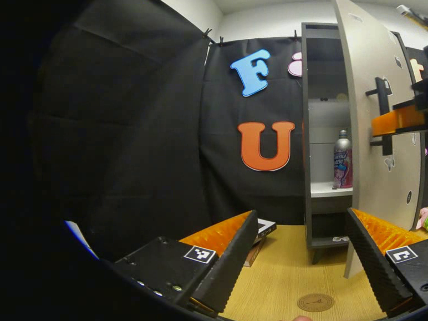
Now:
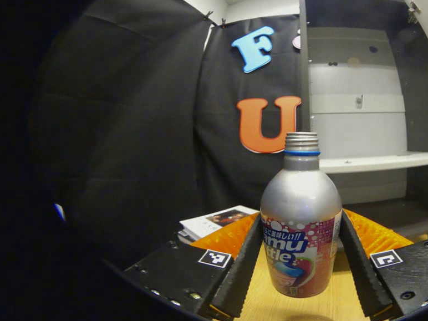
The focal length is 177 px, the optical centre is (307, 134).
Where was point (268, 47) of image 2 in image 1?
[265, 72]
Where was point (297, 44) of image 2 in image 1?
[294, 71]
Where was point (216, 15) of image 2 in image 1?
[214, 32]
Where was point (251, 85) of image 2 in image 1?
[250, 109]
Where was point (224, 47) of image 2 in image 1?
[223, 69]
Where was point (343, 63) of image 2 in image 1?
[332, 99]
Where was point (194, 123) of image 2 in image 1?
[199, 143]
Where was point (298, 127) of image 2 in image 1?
[292, 149]
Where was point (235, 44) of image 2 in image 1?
[233, 66]
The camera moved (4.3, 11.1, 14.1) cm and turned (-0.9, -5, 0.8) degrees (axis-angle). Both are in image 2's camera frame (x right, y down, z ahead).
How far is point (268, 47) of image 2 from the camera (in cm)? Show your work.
Same point in image 1: (265, 72)
Lens distortion: too large to triangulate
Estimated depth ~ 85.8 cm
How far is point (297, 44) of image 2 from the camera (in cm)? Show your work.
Same point in image 1: (294, 71)
Lens distortion: too large to triangulate
Estimated depth ~ 85.6 cm
